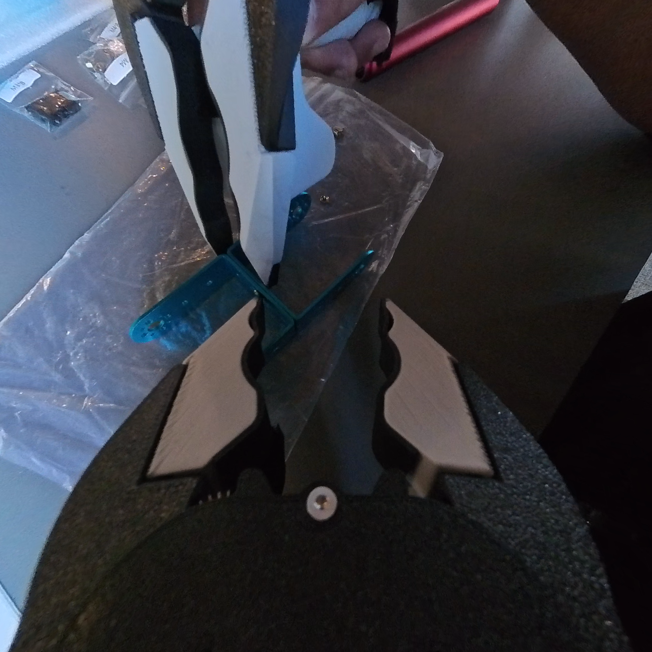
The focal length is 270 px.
Q1. how far away is the dark worktop located at x=494, y=176 from the camera in this shot
A1. From the lens, the dark worktop located at x=494, y=176 is about 20.7 cm away.

Q2. Compare the plastic bag located at x=381, y=197 with the U-shaped bracket located at x=225, y=303: which one is closer to the camera?
A2. Of the plastic bag located at x=381, y=197 and the U-shaped bracket located at x=225, y=303, the shallower in depth is the U-shaped bracket.

Q3. Can you tell how far the red tube located at x=434, y=33 is from the camera?
A3. The z-distance from the camera to the red tube located at x=434, y=33 is 23.0 cm.

Q4. how much further back is the point at x=468, y=60 compared to the point at x=290, y=247
A4. The point at x=468, y=60 is more remote from the camera than the point at x=290, y=247 by 6.0 cm.

